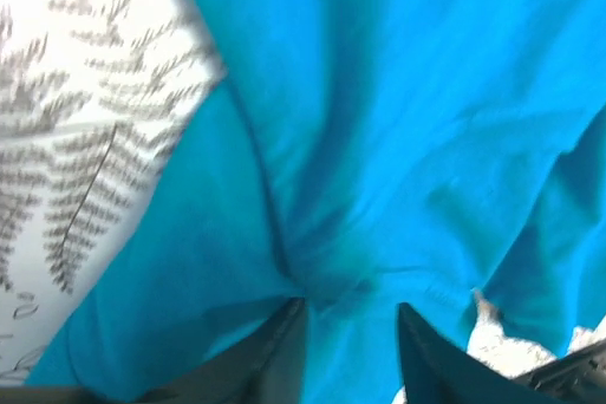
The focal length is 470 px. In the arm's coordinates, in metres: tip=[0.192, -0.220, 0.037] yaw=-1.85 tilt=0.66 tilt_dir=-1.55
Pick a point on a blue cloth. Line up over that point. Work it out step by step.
Blue cloth: at (417, 136)
Where the gripper would land: (336, 300)
Error right in the image: about 0.024 m
Error up in the image: about 0.054 m
Image right, in the arm's axes = (cos(yaw), sin(yaw)) = (cos(-1.85), sin(-1.85)) = (-0.276, -0.961)
Image up, in the arm's axes = (-sin(yaw), cos(yaw)) = (0.961, -0.276)
Move = error right * image right + error up * image up = 0.024 * (-0.276, -0.961) + 0.054 * (0.961, -0.276) = (0.045, -0.038) m
Goal = tip + move = (0.192, -0.220) + (0.045, -0.038) = (0.237, -0.258) m
Length of the move = sqrt(0.045^2 + (-0.038)^2) = 0.059 m
Lined up before moving (within 0.02 m)? 0.059 >= 0.02, so no
